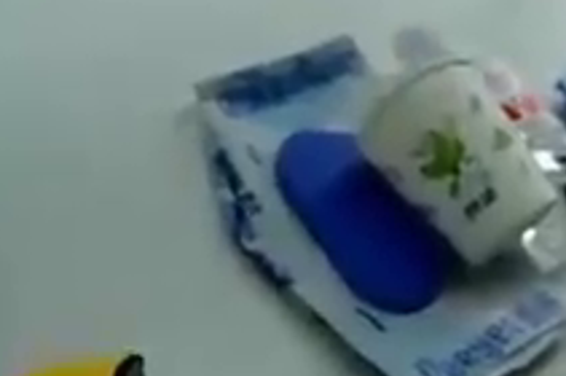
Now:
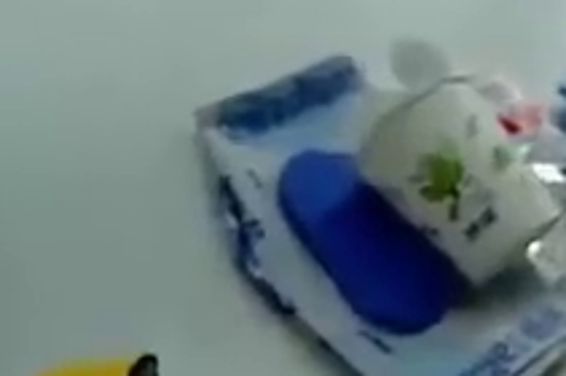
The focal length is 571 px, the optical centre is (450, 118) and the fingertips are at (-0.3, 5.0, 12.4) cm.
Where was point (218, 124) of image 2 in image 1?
[218, 99]
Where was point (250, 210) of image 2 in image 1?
[247, 184]
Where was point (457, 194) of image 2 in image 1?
[458, 172]
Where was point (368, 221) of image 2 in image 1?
[366, 200]
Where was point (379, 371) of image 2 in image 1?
[374, 349]
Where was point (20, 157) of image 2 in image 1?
[16, 125]
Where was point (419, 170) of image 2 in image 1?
[421, 146]
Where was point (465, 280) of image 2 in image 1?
[462, 260]
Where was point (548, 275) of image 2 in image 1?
[542, 262]
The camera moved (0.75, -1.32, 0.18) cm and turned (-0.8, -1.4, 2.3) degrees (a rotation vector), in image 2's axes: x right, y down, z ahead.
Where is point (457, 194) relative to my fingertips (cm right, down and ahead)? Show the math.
In image 1: (458, 172)
Lens distortion: small
Without the rotation = (458, 172) rotated by (0.8, 1.4, -2.3) degrees = (474, 163)
Disparity in y = 163 − 194 = -31 px
Pixels from centre = 163 − 118 = 45 px
Depth = (focal length × move down − pixels from centre × move ahead) ÷ disparity = (571 × (-1.32) − 45 × 0.18) ÷ (-31) = (-753.72 − 8.1) ÷ (-31) = -761.82 ÷ (-31) = 24.6 cm
Right of the camera = (x − centre x) × depth ÷ focal length = (457 − 450) × 24.6 ÷ 571 = 0.3 cm
Down from the camera = (y − centre y) × depth ÷ focal length = (194 − 118) × 24.6 ÷ 571 = 3.3 cm
From the fingertips = (right, down, depth) − fingertips = (0.3, 3.3, 24.6) − (-0.3, 5.0, 12.4) = (0.6, -1.7, 12.2) cm
If I closed now, would that point be between the fingertips? no
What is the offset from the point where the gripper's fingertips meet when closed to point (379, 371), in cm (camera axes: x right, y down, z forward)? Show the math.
In image 1: (374, 349)
Lens distortion: too large to triangulate
Estimated depth ≈ 21.7 cm
Right of the camera ≈ -2.9 cm
Down from the camera ≈ 10.4 cm
From the fingertips = (right, down, depth) − fingertips = (-2.9, 10.4, 21.7) − (-0.3, 5.0, 12.4) = (-2.6, 5.4, 9.3) cm
If I closed now, would that point be between the fingertips? no
